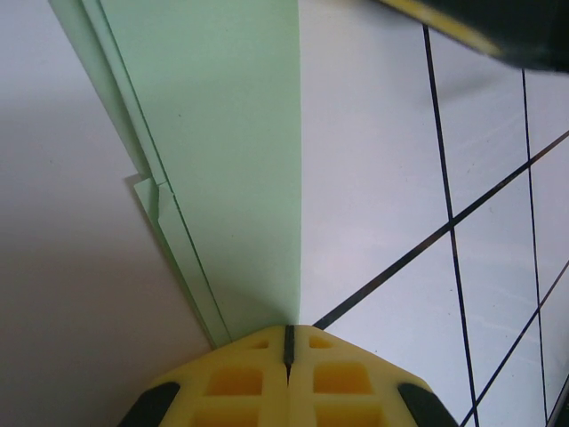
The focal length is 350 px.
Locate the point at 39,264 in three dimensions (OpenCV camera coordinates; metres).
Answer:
(-0.043, 0.009, 0.061)

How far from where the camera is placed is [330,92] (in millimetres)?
103

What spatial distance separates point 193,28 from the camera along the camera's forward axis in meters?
0.076

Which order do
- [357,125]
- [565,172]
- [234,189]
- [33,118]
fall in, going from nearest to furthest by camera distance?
[33,118] → [234,189] → [357,125] → [565,172]

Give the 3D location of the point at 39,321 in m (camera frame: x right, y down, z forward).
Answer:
(-0.043, 0.019, 0.062)

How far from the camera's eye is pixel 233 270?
8.6cm

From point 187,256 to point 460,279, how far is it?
5.25 inches

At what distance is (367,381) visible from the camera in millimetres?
65

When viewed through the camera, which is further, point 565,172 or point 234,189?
point 565,172

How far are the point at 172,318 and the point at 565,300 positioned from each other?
12.75 inches

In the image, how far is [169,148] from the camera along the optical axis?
2.92 inches

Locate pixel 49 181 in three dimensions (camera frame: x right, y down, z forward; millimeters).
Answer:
(-41, -6, 62)

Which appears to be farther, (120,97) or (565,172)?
(565,172)

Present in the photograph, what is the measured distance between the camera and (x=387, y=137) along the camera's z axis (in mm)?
121

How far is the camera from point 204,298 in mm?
82

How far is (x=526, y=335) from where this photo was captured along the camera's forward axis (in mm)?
224

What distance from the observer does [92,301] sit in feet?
0.219

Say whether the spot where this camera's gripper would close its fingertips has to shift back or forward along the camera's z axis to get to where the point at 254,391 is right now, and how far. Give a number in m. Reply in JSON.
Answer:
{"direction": "back", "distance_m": 0.022}

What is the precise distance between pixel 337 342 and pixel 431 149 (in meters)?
0.094

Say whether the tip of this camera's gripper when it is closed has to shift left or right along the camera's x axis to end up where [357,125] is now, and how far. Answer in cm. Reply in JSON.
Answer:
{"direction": "right", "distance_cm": 2.2}

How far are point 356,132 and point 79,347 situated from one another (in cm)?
9.2

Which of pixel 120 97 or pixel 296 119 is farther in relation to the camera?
pixel 296 119

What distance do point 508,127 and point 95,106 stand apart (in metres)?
0.199

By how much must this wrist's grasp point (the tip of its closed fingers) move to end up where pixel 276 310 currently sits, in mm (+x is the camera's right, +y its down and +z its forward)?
(-3, -9, 1)

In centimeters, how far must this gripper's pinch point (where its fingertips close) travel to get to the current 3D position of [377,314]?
4.3

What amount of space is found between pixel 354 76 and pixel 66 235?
9.0 centimetres

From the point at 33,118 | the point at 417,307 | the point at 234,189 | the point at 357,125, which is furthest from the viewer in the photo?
the point at 417,307
